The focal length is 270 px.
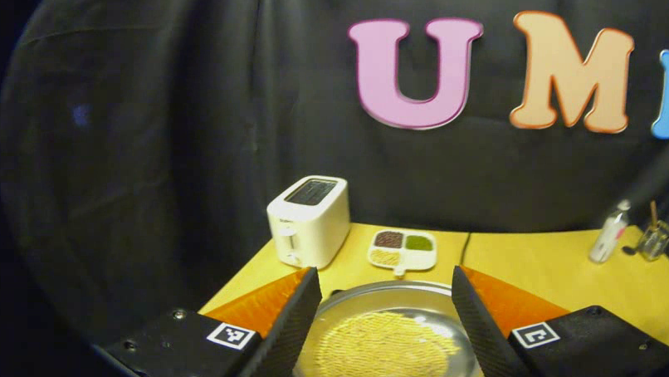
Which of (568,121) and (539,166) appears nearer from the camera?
(568,121)

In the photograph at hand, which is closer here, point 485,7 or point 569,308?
point 569,308

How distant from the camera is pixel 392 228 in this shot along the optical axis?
0.682 meters

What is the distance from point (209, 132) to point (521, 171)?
76.5 centimetres

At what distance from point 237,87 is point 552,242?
95.1 centimetres

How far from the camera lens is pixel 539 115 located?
0.419 meters

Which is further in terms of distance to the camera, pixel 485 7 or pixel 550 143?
pixel 550 143

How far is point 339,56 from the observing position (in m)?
0.548

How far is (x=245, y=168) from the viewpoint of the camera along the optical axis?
0.718 meters

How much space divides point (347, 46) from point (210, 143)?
0.425m

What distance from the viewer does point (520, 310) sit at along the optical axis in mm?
73

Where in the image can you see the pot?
[390, 354]

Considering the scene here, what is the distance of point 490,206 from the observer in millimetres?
578

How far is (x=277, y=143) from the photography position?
698mm

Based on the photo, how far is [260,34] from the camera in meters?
0.587

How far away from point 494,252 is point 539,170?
9.93 inches

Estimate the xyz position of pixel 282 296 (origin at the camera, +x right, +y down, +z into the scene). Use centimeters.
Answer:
(-2.5, 5.5, 11.0)

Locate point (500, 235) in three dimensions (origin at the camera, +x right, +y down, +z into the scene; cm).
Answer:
(42.2, 15.5, 58.7)
